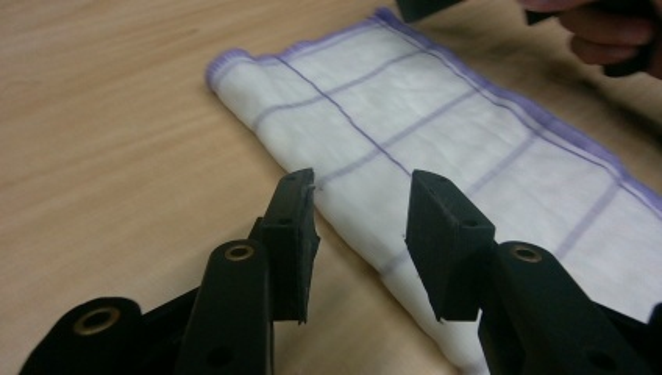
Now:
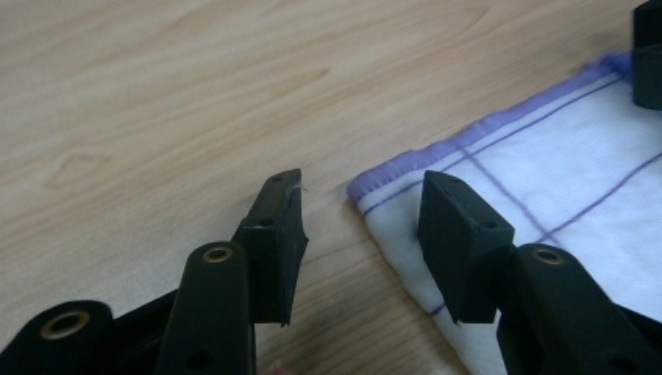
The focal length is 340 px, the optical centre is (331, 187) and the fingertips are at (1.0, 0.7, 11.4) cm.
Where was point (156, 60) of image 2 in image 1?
[71, 27]
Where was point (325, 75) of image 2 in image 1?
[195, 33]
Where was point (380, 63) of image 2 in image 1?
[234, 24]
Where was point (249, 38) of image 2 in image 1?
[141, 13]
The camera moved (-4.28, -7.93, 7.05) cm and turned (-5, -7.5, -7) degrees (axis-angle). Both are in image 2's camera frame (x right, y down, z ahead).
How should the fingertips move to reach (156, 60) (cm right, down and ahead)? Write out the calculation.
In image 1: (71, 27)
Lens distortion: small
Corrected for the turn = (71, 27) rotated by (5, 7.5, 7) degrees = (147, -23)
Parallax in y = -23 - 60 = -83 px
Pixels from centre = -23 - 187 = -210 px
Depth = (focal length × move down - pixels from centre × move ahead) / parallax = (340 × (-7.93) - (-210) × 7.05) / (-83) = (-2696.2 - (-1480.5)) / (-83) = -1215.7 / (-83) = 14.6 cm
Right of the camera = (x - centre x) × depth / focal length = (156 - 331) × 14.6 / 340 = -7.5 cm
Down from the camera = (y - centre y) × depth / focal length = (60 - 187) × 14.6 / 340 = -5.5 cm
Offset = (right, down, depth) - fingertips = (-7.5, -5.5, 14.6) - (1.0, 0.7, 11.4) = (-8.5, -6.2, 3.2) cm
Between the fingers? no
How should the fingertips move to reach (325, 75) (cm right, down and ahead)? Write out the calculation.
In image 1: (195, 33)
Lens distortion: small
Corrected for the turn = (195, 33) rotated by (5, 7.5, 7) degrees = (261, -10)
Parallax in y = -10 - 75 = -85 px
Pixels from centre = -10 - 187 = -197 px
Depth = (focal length × move down - pixels from centre × move ahead) / parallax = (340 × (-7.93) - (-197) × 7.05) / (-85) = (-2696.2 - (-1388.85)) / (-85) = -1307.35 / (-85) = 15.4 cm
Right of the camera = (x - centre x) × depth / focal length = (325 - 331) × 15.4 / 340 = -0.3 cm
Down from the camera = (y - centre y) × depth / focal length = (75 - 187) × 15.4 / 340 = -5.1 cm
Offset = (right, down, depth) - fingertips = (-0.3, -5.1, 15.4) - (1.0, 0.7, 11.4) = (-1.3, -5.8, 4.0) cm
Between the fingers? no
